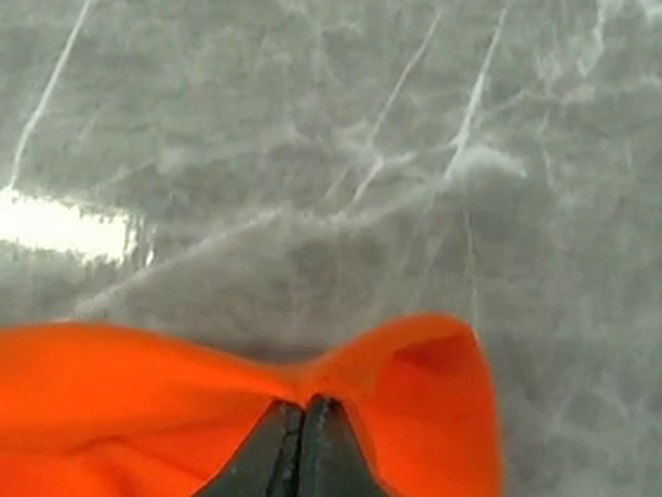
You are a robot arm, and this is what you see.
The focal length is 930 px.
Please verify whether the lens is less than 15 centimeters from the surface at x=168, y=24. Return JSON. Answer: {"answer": false}
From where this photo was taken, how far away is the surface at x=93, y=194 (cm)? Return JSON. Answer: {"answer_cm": 27.5}
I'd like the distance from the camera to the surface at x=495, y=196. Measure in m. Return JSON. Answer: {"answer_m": 0.275}
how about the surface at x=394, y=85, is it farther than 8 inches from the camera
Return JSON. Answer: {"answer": true}
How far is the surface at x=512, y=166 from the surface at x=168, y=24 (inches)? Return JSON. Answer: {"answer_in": 4.3}
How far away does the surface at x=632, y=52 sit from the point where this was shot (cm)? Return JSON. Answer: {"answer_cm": 27.6}
